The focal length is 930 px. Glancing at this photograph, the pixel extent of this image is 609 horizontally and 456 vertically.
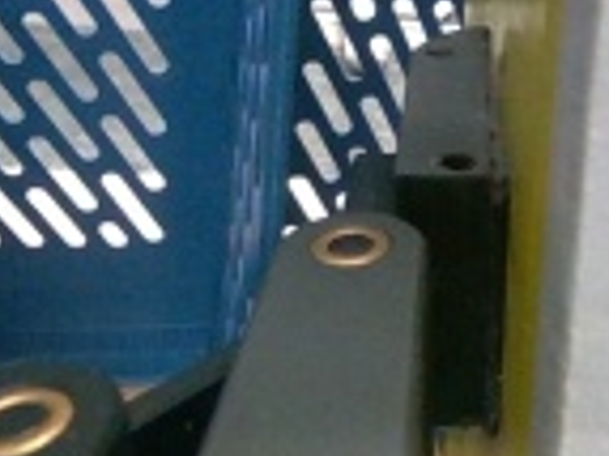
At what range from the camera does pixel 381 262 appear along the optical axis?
0.08 metres

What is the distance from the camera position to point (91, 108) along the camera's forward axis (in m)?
0.25

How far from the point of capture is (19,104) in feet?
0.80

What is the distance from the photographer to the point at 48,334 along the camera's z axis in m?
0.30

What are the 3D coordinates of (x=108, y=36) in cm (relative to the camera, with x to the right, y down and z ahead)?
(-4.6, -4.6, 23.3)

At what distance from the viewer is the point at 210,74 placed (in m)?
0.24

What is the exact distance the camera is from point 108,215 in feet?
0.89

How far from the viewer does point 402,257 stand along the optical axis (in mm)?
77

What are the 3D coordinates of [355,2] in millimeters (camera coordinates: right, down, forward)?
(13, -57, 232)

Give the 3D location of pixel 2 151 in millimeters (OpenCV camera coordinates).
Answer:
(-74, -20, 255)

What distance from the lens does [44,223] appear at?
0.892ft

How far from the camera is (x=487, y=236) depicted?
85 millimetres

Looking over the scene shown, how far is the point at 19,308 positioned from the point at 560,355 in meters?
0.25
